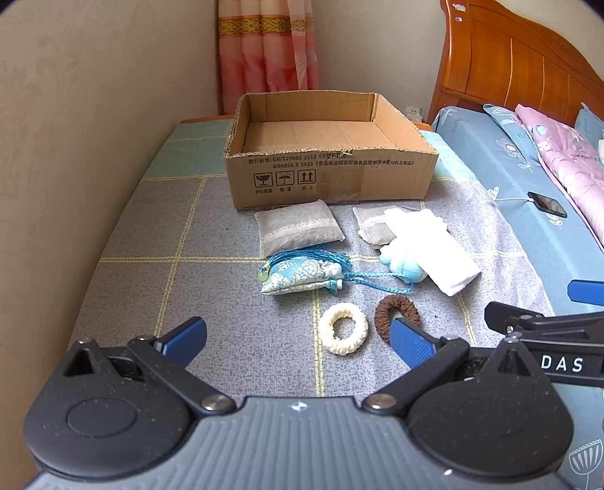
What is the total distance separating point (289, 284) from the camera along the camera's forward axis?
0.24 m

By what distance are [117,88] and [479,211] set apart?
0.57 metres

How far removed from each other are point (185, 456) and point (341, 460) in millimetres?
30

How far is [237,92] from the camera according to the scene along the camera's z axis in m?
0.82

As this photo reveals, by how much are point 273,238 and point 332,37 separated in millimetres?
1193

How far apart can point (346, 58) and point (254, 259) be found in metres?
1.22

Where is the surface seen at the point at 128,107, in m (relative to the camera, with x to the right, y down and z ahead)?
(-0.267, -0.227, 0.338)

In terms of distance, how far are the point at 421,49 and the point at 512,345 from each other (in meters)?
1.47

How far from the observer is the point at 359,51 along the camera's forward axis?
3.404ft

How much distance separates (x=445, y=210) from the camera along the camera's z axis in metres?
0.36

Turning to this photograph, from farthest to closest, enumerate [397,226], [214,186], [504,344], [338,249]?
[214,186] → [338,249] → [397,226] → [504,344]

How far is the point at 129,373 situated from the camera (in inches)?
3.17

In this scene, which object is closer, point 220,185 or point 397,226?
point 397,226

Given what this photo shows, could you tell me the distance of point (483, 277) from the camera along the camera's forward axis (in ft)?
0.91

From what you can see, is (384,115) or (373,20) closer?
(384,115)

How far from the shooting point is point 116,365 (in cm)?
7.8

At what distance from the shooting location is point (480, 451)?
37 millimetres

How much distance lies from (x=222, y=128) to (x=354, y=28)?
0.98 m

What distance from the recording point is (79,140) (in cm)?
24.4

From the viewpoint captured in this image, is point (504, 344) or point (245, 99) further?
point (245, 99)

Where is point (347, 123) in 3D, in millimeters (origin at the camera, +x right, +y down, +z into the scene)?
(91, -248, 494)

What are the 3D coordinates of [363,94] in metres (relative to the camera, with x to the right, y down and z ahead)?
(0.121, -0.300, 0.465)

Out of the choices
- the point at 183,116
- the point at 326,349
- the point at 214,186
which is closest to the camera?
the point at 326,349
